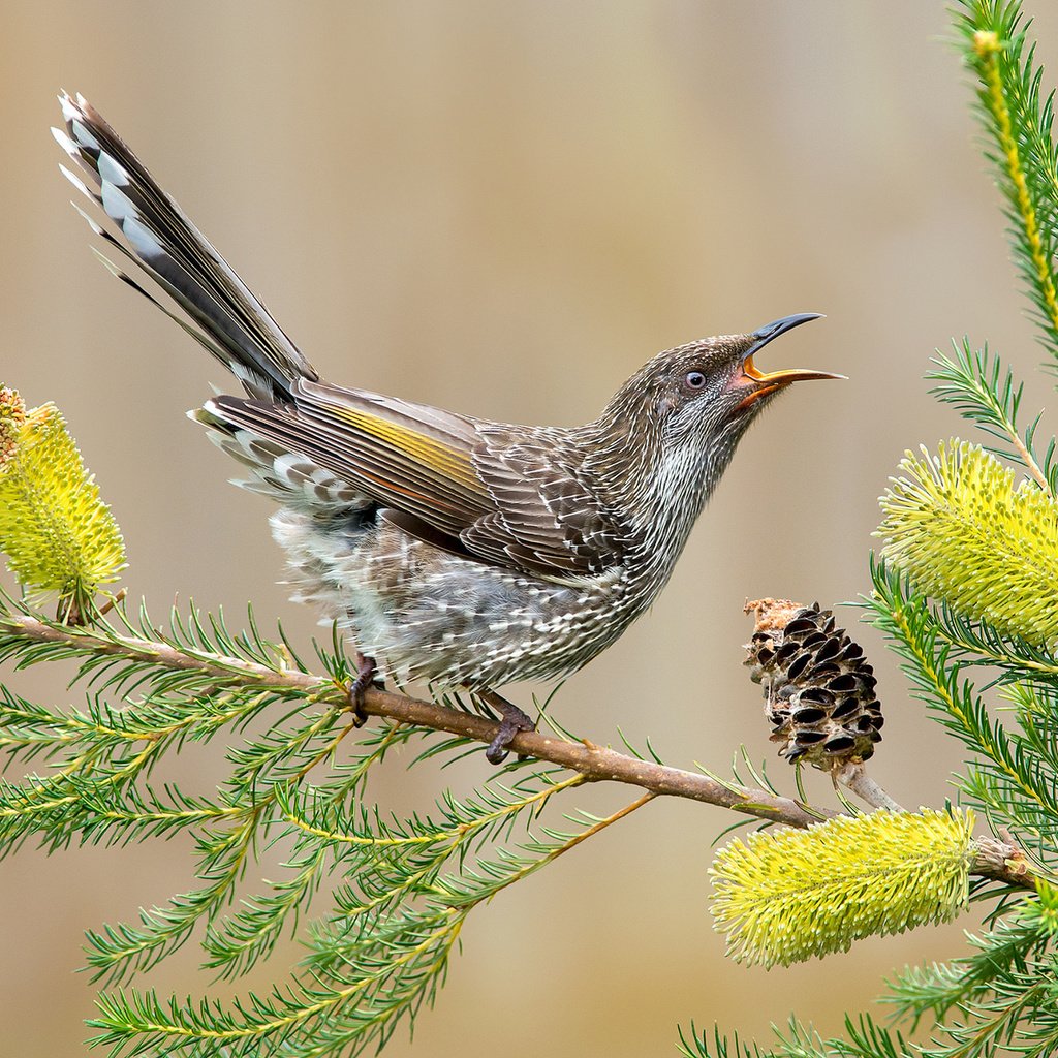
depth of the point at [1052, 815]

0.430 metres.

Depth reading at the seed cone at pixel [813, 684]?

0.481 metres.

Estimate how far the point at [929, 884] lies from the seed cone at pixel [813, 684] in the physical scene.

0.087 metres.

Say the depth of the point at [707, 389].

0.704 metres.

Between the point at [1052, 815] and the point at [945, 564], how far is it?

0.074 metres.

